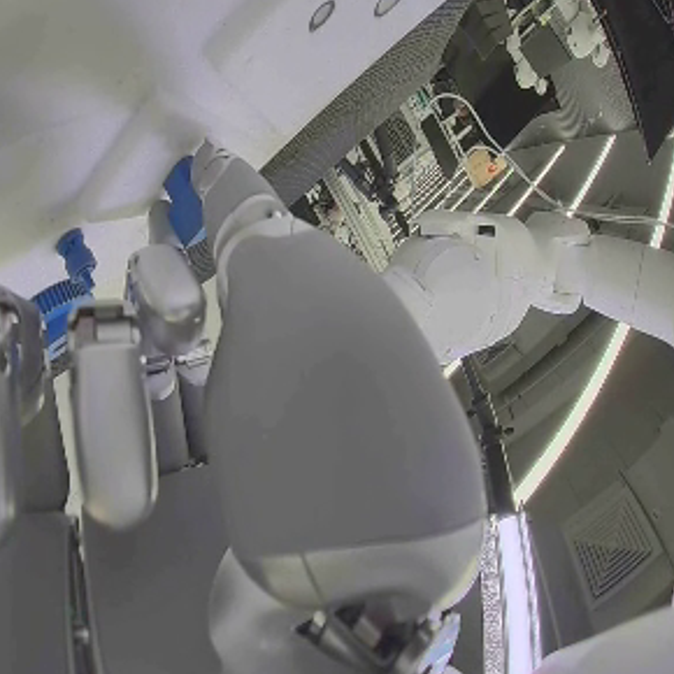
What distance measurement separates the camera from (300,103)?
16.1cm

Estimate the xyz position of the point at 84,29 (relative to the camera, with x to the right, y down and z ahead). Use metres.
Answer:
(-0.049, -0.051, 0.037)

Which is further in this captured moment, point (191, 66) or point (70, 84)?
point (191, 66)

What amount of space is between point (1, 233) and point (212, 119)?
0.090m

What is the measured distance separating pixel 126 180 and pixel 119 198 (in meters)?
0.011

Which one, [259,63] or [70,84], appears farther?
[259,63]

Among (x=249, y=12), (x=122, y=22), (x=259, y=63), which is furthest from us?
(x=259, y=63)

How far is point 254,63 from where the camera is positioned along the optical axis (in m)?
0.097

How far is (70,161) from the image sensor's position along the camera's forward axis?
0.210 feet

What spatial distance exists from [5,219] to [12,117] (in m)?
0.035

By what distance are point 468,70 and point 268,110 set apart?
345.0 centimetres

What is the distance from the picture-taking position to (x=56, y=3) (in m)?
0.028

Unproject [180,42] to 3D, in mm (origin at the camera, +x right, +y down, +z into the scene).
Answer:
(-39, -64, 62)

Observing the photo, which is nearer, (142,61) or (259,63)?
(142,61)

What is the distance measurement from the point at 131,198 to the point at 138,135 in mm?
38

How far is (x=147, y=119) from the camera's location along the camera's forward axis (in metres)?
0.079

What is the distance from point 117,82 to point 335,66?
12.8cm

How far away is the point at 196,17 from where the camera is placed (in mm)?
59

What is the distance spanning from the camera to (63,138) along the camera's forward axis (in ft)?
0.181

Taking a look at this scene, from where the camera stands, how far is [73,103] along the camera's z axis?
49 mm

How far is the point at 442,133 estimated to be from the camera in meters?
3.411

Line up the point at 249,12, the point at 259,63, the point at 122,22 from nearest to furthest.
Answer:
1. the point at 122,22
2. the point at 249,12
3. the point at 259,63

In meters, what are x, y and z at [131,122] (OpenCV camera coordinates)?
(-0.061, -0.053, 0.073)
